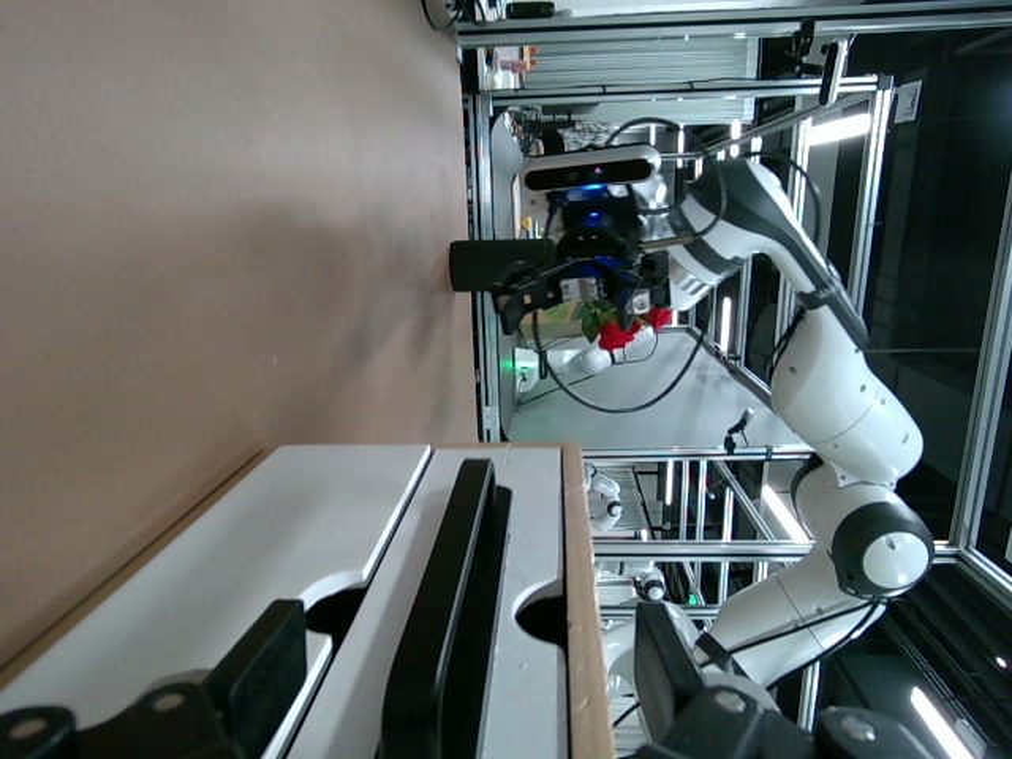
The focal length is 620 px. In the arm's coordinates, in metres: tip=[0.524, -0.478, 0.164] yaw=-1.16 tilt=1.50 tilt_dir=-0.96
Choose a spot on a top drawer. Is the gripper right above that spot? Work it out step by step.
Top drawer: pixel (340, 547)
Spot straight below the gripper: left of the image
Offset right in the image ≈ 0.110 m
Offset up in the image ≈ 0.002 m
Image right, in the arm's axes = (cos(yaw), sin(yaw)) = (cos(-1.16), sin(-1.16)) = (0.399, -0.917)
Image up, in the arm's axes = (-sin(yaw), cos(yaw)) = (0.917, 0.399)
Move = offset right * image right + offset up * image up = 0.110 * (0.399, -0.917) + 0.002 * (0.917, 0.399) = (0.046, -0.100) m
Goal = tip + move = (0.524, -0.478) + (0.046, -0.100) = (0.570, -0.578) m
Distance to move = sqrt(0.046^2 + (-0.100)^2) = 0.110 m
Lined up (within 0.02 m)? 0.110 >= 0.02, so no
